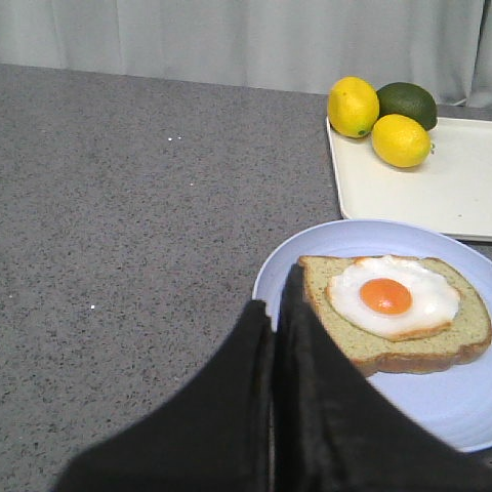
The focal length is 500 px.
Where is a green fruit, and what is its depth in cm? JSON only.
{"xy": [409, 99], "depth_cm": 63.5}
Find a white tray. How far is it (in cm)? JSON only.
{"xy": [489, 185], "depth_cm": 60.3}
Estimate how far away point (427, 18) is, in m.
0.713
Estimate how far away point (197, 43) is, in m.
0.735
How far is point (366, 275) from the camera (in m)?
0.411
